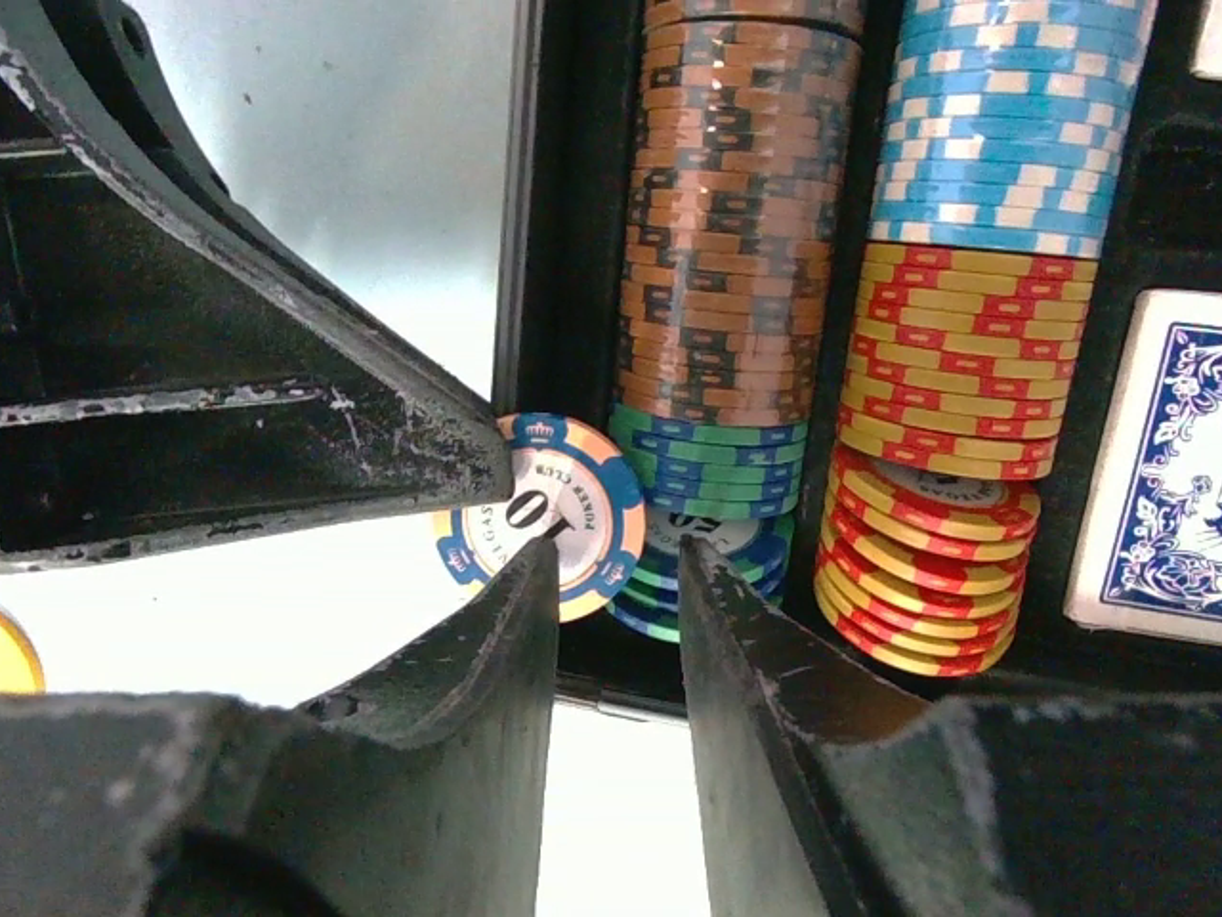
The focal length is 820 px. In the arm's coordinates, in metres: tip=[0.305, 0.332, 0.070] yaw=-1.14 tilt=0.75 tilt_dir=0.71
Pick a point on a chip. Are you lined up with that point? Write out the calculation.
Chip: pixel (980, 511)
Going straight down, the gripper lands at: (617, 556)
Gap right in the image ~ 0.065 m
Gap up in the image ~ 0.009 m
Image right, in the arm's axes = (cos(yaw), sin(yaw)) = (cos(-1.14), sin(-1.14)) = (0.418, -0.909)
Image up, in the arm's axes = (-sin(yaw), cos(yaw)) = (0.909, 0.418)
Move = gap right * image right + gap up * image up = 0.065 * (0.418, -0.909) + 0.009 * (0.909, 0.418) = (0.035, -0.055) m
Goal = tip + move = (0.305, 0.332) + (0.035, -0.055) = (0.340, 0.277) m
Distance to move = sqrt(0.035**2 + (-0.055)**2) = 0.065 m
Lined up (within 0.02 m)? 0.065 >= 0.02, so no
